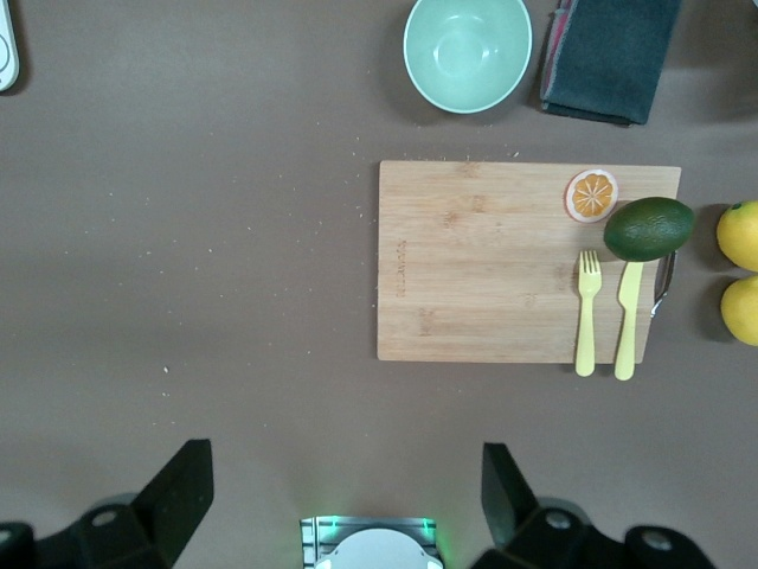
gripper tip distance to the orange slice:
441 mm
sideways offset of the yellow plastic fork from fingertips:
right: 250 mm
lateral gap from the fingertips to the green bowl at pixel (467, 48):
right: 100 mm
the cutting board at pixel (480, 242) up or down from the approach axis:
up
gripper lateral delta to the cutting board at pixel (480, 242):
right: 125 mm
